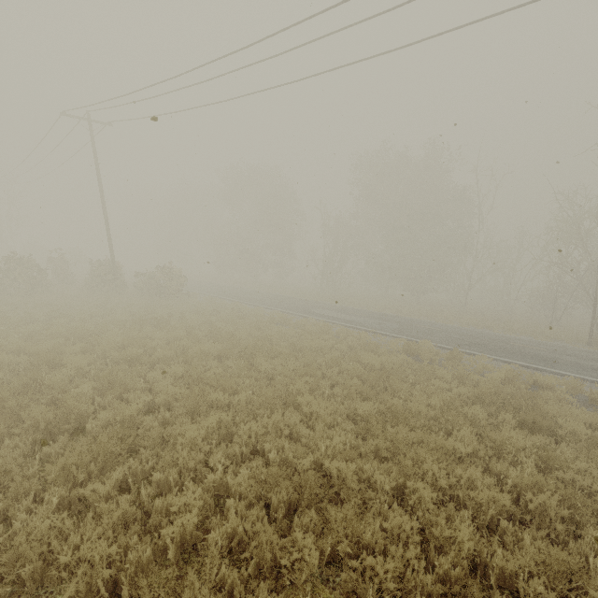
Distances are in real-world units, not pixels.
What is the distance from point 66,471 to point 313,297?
27.4m

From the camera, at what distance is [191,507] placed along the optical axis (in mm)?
4273

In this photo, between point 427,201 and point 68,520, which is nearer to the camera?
point 68,520

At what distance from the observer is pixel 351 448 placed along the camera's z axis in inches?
243

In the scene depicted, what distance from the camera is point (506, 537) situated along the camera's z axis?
164 inches

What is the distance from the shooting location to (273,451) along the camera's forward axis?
5.70 meters

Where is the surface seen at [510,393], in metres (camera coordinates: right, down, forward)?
(6.29, 2.82, 8.88)

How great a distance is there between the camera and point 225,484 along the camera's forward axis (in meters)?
4.88

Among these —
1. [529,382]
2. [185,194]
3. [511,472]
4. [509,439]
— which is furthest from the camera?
[185,194]

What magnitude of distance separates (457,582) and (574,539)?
2.49 metres

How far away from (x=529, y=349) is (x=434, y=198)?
2292 centimetres

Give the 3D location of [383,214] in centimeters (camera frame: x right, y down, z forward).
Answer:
(889, -889, 3142)

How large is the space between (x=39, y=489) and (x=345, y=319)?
16.8m

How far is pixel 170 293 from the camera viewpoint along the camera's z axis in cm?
2178

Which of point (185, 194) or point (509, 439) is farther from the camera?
point (185, 194)

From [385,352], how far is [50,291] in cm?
2199

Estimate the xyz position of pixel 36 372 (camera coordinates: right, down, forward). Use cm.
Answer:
(-648, 181, 739)

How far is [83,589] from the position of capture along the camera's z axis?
3221mm

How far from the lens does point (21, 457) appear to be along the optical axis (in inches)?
198

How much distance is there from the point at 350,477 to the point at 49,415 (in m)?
5.67

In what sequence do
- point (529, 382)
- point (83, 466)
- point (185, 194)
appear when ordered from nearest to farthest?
1. point (83, 466)
2. point (529, 382)
3. point (185, 194)

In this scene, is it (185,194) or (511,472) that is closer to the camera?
(511,472)
